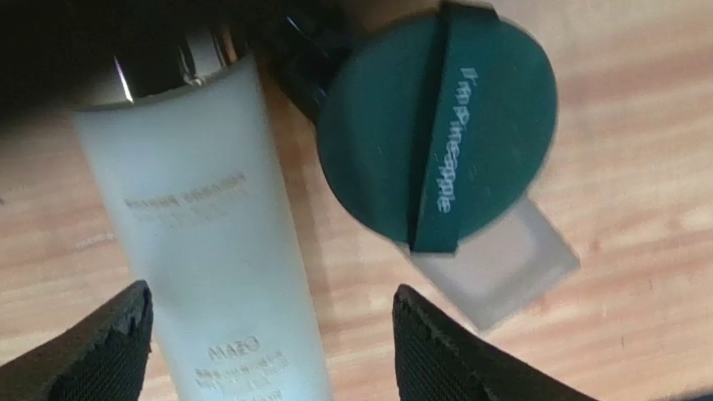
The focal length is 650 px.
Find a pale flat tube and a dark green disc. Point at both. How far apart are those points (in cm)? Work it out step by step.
Pale flat tube: pixel (505, 272), depth ≈ 16.3 cm
Dark green disc: pixel (437, 128), depth ≈ 13.1 cm
Offset across the image ≈ 4.1 cm
Depth offset = 16.3 - 13.1 = 3.2 cm
Straight-line distance = √(offset across the image² + depth offset²) = √(4.1² + 3.2²) = 5.2 cm
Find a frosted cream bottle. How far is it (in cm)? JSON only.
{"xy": [213, 278], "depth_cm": 14.6}
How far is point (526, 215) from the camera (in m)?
0.155
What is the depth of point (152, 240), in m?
0.142
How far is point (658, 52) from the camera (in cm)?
17.0
